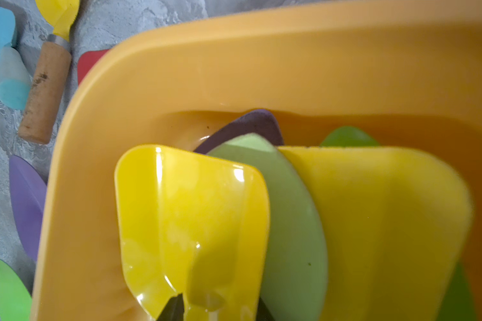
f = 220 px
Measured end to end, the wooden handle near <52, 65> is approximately 8.2 centimetres.
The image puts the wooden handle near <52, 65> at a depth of 18.3 centimetres.
